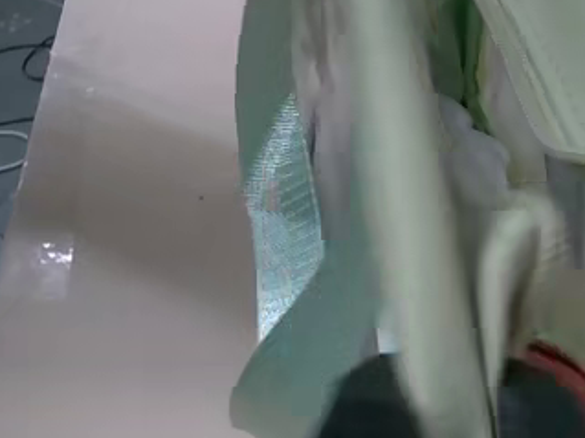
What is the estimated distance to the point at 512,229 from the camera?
8.7 centimetres

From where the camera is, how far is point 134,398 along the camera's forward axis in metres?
0.254

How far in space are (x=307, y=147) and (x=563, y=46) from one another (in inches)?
3.11

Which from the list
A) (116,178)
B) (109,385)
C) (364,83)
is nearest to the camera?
(364,83)

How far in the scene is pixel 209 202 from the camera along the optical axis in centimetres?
31.8

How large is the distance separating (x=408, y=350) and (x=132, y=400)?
0.196 m

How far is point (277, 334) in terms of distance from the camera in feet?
0.444

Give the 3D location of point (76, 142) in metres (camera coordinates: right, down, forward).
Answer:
(-0.099, -0.034, 0.351)

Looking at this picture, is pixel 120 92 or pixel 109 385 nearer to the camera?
pixel 109 385

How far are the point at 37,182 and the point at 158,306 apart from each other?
0.094 m

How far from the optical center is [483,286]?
8.2 centimetres

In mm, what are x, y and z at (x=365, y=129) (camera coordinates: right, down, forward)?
(10, -11, 95)

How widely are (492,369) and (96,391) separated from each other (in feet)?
0.680

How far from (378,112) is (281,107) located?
0.106 meters

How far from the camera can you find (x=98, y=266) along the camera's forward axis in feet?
0.975

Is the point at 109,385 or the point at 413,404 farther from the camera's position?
the point at 109,385

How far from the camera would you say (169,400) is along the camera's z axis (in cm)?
25.2

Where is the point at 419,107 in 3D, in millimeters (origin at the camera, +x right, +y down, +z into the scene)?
(16, -14, 95)

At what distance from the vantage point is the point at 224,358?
0.262m

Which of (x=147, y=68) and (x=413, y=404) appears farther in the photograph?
(x=147, y=68)

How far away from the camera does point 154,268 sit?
0.294 metres

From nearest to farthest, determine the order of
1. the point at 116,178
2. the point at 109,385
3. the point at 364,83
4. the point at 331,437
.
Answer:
the point at 331,437
the point at 364,83
the point at 109,385
the point at 116,178

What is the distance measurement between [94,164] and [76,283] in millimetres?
69
